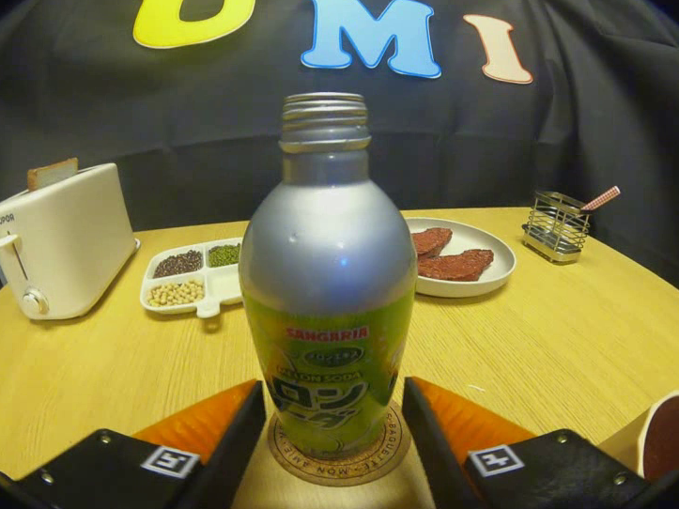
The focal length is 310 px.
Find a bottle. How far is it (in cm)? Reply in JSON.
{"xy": [325, 246], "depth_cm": 7.9}
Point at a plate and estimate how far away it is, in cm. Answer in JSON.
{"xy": [467, 239], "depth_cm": 41.8}
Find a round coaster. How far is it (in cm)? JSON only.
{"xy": [347, 471], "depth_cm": 12.6}
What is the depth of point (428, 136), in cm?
64.7
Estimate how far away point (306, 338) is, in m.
0.086
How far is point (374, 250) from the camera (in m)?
0.082
